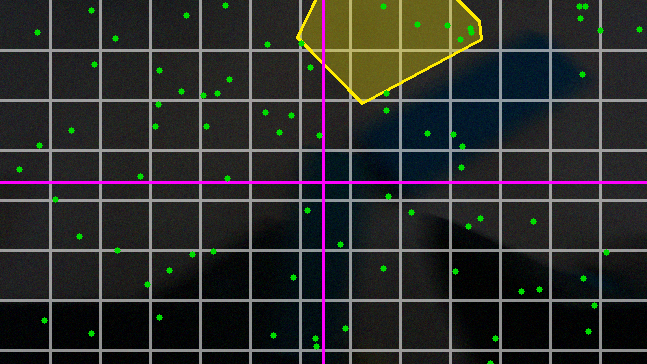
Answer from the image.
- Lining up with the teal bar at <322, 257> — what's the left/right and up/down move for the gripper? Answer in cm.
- left 1.0 cm / down 0.9 cm
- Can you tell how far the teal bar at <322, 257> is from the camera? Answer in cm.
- 11.5 cm
